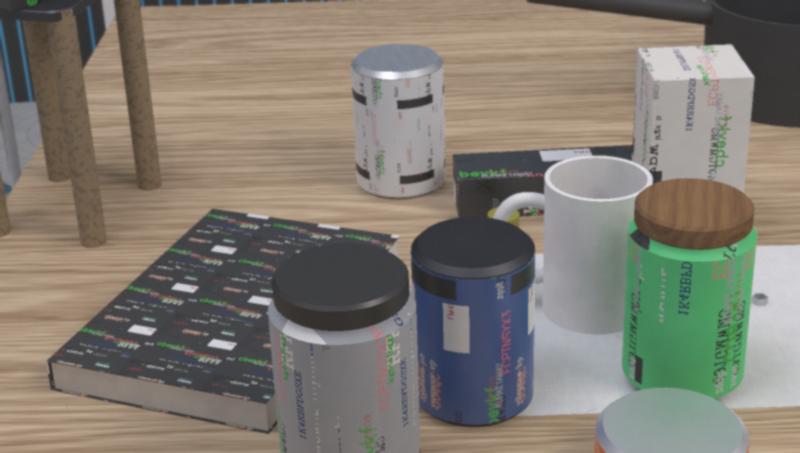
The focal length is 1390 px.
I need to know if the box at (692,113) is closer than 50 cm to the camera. No.
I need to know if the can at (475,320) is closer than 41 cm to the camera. No.
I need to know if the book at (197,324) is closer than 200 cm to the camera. Yes.
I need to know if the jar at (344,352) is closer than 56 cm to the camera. No.
